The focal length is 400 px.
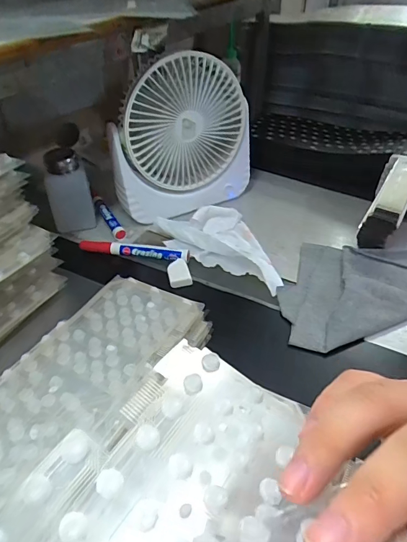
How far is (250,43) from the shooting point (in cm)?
68.4

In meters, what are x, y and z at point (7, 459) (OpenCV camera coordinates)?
(-0.137, 0.132, 0.279)

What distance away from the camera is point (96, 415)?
0.994 ft

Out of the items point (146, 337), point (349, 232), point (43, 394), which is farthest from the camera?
point (349, 232)

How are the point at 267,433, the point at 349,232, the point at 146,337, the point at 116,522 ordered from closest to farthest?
the point at 116,522 < the point at 267,433 < the point at 146,337 < the point at 349,232

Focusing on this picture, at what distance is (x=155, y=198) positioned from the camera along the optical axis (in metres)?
0.543

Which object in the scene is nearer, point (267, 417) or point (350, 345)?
point (267, 417)

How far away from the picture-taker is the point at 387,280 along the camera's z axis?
44.4 cm

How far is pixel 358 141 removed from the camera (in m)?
0.639

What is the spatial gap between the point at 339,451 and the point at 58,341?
0.283m

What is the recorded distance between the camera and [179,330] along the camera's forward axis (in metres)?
0.369

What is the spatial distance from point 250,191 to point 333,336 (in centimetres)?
31.5

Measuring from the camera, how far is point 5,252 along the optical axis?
1.217 ft

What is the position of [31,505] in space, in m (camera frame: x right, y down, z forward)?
(-0.066, 0.090, 0.152)

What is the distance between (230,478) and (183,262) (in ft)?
1.060

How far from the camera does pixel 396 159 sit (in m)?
0.536

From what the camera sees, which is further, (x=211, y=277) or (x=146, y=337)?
(x=211, y=277)

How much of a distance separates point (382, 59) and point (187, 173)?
41.2 centimetres

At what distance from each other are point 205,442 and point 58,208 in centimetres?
43.0

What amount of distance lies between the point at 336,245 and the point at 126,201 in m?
0.283

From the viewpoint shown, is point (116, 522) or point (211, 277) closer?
point (116, 522)

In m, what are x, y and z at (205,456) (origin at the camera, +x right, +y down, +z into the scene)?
(0.001, 0.083, 0.177)

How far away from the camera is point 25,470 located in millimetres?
275
